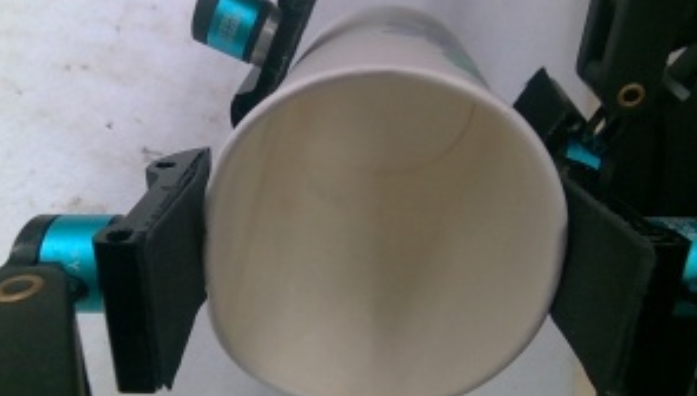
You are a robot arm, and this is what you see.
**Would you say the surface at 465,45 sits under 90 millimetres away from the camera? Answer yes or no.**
No.

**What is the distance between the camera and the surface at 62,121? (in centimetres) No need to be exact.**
19 centimetres.

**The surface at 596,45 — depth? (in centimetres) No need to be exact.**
11 centimetres.

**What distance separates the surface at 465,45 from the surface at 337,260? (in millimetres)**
132 millimetres.

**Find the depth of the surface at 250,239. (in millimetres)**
102 millimetres.

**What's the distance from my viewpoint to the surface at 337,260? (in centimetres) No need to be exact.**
12 centimetres.

